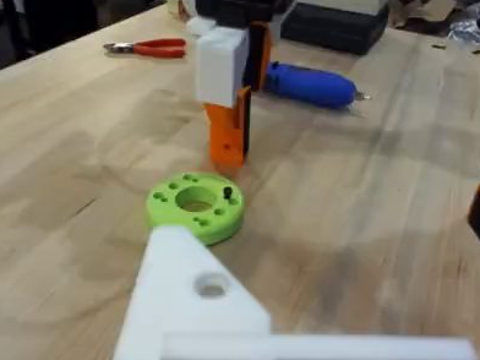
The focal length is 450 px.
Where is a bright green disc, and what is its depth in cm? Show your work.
Position in the image: (195, 201)
Opposite edges: (151, 190), (242, 219)
Size in pixels = √((242 - 151)² + (219 - 190)²) = 96 px
Real size ≈ 9.0 cm
Depth = focal length · real size / size in pixels = 450 · 9.0 / 96 = 42.2 cm
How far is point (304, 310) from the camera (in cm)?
34.3
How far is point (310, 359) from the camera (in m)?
0.099
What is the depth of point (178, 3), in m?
0.916
